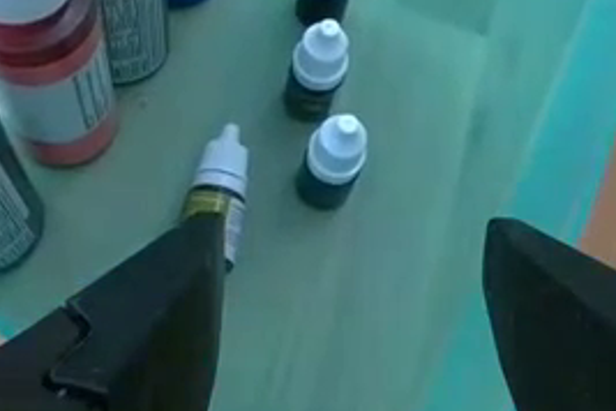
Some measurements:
1. If the image were cropped to keep only x < width / 2, would the part of the teal tray located at (504,21) be cut out?
yes
2. Once the photo is flipped top to bottom, which side of the frame holds the teal tray located at (504,21), right or left?
right
